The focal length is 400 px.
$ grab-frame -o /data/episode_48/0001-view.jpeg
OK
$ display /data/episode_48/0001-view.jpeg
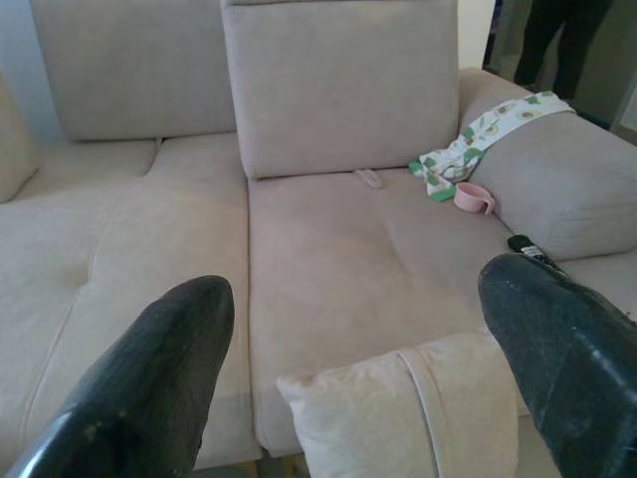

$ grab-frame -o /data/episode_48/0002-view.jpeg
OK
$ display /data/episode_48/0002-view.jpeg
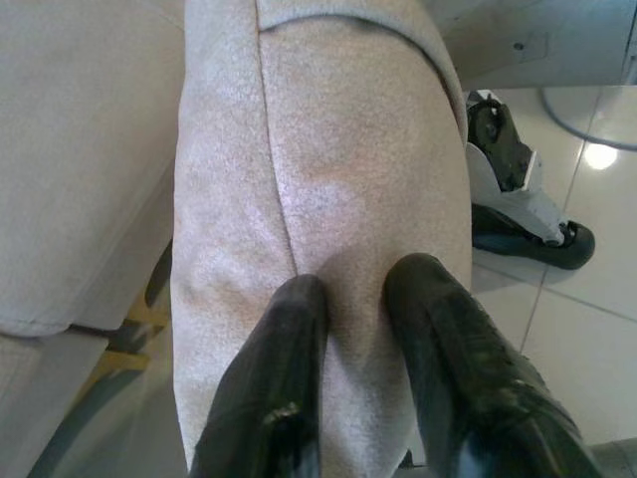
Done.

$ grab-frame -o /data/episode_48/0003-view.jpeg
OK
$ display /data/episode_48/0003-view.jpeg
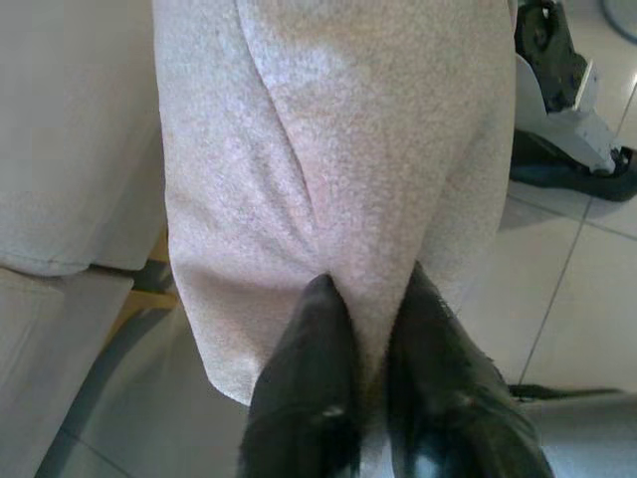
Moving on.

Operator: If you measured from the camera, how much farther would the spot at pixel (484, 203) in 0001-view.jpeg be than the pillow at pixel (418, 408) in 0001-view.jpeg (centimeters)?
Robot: 44.8
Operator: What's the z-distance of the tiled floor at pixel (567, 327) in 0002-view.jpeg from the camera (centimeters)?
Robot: 61.4
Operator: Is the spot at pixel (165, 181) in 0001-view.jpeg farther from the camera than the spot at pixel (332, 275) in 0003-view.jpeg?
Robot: yep
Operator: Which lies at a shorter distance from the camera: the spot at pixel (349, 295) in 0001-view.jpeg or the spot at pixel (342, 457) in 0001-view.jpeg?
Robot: spot at pixel (342, 457) in 0001-view.jpeg
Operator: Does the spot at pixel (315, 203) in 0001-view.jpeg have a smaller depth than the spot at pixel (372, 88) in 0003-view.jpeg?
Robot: nope
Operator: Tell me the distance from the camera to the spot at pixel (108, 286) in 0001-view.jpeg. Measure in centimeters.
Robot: 70.5
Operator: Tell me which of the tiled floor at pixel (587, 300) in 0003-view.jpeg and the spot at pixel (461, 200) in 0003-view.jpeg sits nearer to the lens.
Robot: spot at pixel (461, 200) in 0003-view.jpeg
